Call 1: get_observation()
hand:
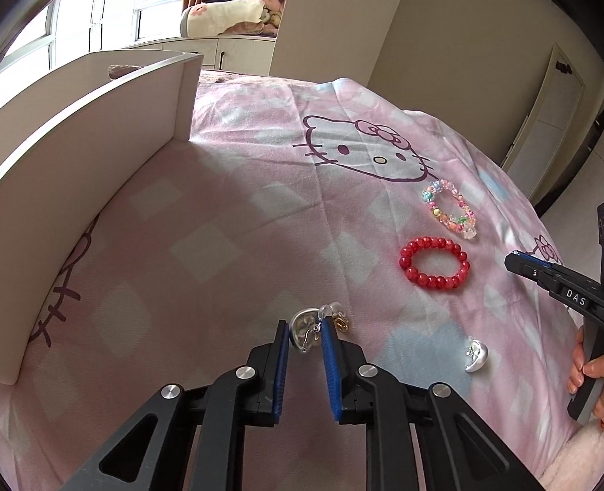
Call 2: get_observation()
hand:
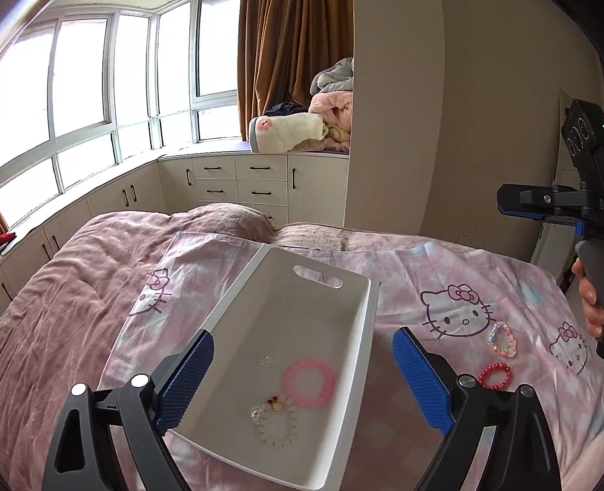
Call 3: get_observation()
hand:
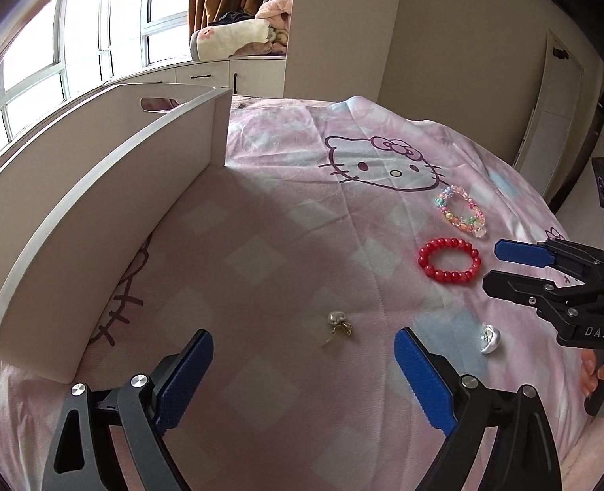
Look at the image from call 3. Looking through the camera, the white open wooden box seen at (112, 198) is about 12.0 cm away.
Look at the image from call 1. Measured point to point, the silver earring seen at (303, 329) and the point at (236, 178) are 13.3 cm apart.
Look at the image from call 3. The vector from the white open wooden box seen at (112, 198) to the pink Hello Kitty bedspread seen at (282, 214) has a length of 14.4 cm.
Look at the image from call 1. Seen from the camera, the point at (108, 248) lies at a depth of 12.8 cm.
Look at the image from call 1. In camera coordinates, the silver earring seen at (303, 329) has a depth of 12.4 cm.
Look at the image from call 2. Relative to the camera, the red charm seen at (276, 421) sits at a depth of 24.3 cm.
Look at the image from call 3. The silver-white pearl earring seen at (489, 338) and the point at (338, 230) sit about 16.6 cm from each other.
